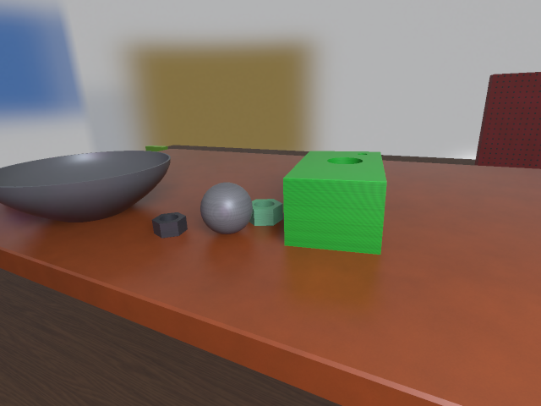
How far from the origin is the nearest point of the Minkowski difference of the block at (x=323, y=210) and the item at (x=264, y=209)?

19 millimeters

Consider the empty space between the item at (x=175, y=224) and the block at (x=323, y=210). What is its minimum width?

119 millimeters

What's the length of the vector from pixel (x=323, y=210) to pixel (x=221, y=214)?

102 millimeters

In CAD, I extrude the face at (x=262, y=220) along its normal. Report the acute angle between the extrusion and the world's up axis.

90 degrees

